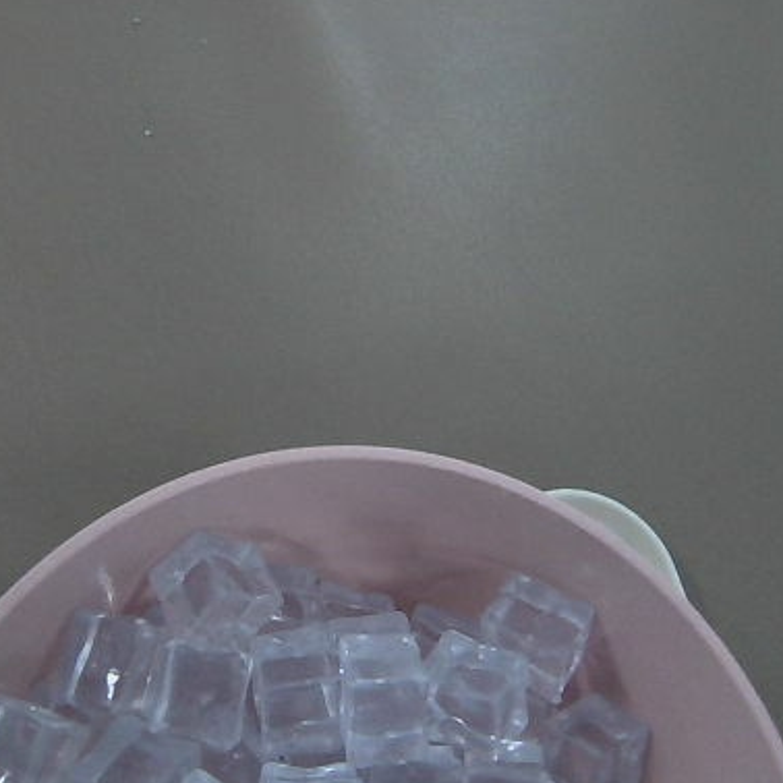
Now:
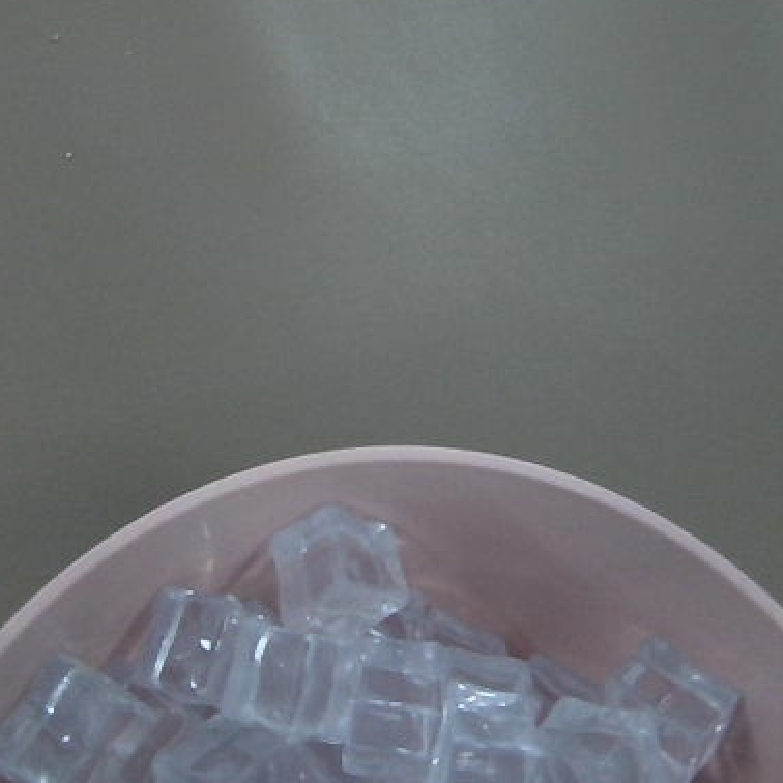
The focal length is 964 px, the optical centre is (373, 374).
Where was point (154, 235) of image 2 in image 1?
[221, 214]
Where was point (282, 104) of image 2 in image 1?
[342, 103]
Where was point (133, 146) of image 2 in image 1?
[205, 130]
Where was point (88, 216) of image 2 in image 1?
[162, 192]
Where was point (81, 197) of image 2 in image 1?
[156, 174]
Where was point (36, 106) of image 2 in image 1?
[117, 85]
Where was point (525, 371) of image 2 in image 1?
[548, 366]
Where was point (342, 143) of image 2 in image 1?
[395, 145]
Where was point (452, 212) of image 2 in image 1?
[491, 216]
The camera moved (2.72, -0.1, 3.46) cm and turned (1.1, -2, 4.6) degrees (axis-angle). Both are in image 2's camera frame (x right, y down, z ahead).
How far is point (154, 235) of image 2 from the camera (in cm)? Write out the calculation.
Same point in image 1: (221, 214)
Lens distortion: small
Corrected for the turn = (221, 214) rotated by (-1.1, 2, -4.6) degrees = (244, 245)
Disparity in x = 244 - 154 = 90 px
Pixels from centre = 244 - 373 = -129 px
Depth = (focal length * move right - pixels from centre * move ahead) / disparity = (964 * 2.72 - (-129) * 3.46) / 90 = (2622.08 - (-446.34)) / 90 = 3068.42 / 90 = 34.1 cm
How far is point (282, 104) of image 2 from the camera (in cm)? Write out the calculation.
Same point in image 1: (342, 103)
Lens distortion: small
Corrected for the turn = (342, 103) rotated by (-1.1, 2, -4.6) degrees = (355, 125)
Disparity in x = 355 - 282 = 73 px
Pixels from centre = 355 - 373 = -18 px
Depth = (focal length * move right - pixels from centre * move ahead) / disparity = (964 * 2.72 - (-18) * 3.46) / 73 = (2622.08 - (-62.28)) / 73 = 2684.36 / 73 = 36.8 cm
